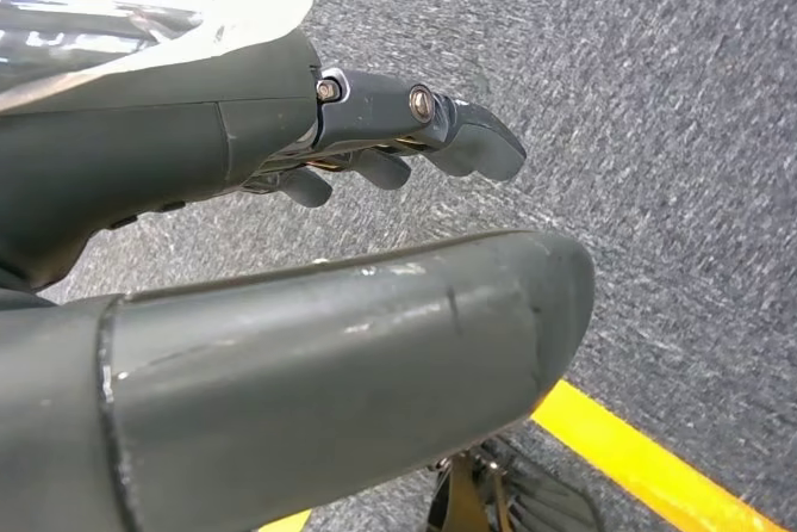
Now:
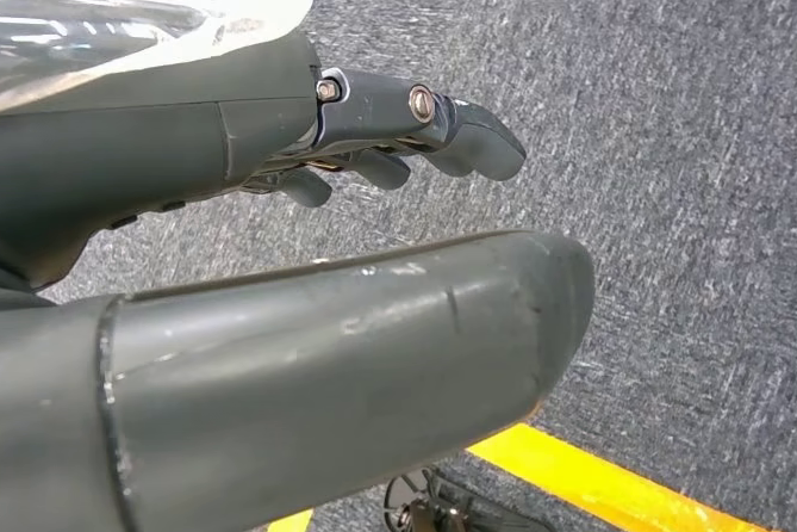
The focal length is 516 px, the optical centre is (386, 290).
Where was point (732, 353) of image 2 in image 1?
out of view
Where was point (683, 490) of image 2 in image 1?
[743, 496]
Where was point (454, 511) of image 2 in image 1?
[494, 464]
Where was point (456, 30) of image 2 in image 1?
out of view
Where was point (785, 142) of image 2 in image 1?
out of view
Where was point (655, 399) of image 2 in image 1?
[735, 396]
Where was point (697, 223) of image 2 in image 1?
out of view
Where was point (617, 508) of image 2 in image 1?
[665, 498]
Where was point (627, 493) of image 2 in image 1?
[679, 485]
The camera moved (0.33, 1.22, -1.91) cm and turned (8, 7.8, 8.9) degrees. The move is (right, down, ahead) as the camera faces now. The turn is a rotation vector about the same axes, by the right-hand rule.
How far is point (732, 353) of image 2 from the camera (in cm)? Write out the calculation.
In image 1: out of view, so can't triangulate
Depth by eye ≈ 55.4 cm
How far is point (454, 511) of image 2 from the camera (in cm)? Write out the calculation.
In image 1: (494, 464)
Lens distortion: small
Corrected for the turn = (494, 464) rotated by (-8, -7.8, -8.9) degrees = (458, 529)
Parallax in y = 529 - 511 = 18 px
Pixels from centre = 529 - 290 = 239 px
Depth = (focal length · move down - pixels from centre · move ahead) / parallax = (516 · 1.22 - 239 · (-1.91)) / 18 = (629.52 - (-456.49)) / 18 = 1086.01 / 18 = 60.3 cm
